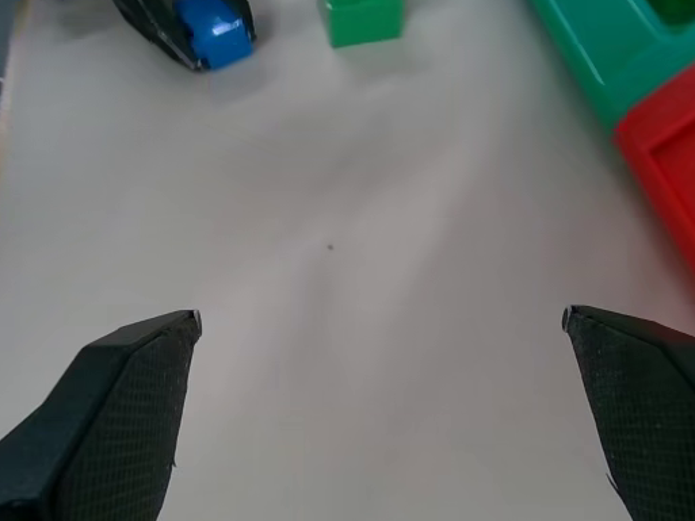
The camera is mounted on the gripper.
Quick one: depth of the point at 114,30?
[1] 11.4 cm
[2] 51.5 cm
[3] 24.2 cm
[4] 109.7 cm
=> [3] 24.2 cm
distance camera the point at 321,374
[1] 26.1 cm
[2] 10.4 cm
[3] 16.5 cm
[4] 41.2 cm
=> [3] 16.5 cm
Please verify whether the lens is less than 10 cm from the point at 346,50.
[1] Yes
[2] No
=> [2] No
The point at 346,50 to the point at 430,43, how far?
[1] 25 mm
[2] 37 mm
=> [2] 37 mm
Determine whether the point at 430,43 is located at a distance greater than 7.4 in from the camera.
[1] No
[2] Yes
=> [2] Yes
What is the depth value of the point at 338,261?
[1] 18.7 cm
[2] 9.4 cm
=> [1] 18.7 cm
